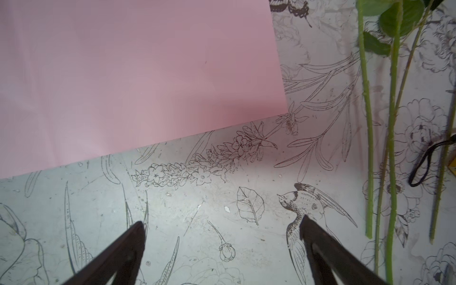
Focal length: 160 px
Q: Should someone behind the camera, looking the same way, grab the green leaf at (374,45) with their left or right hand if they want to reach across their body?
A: Left
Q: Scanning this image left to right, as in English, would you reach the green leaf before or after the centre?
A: After
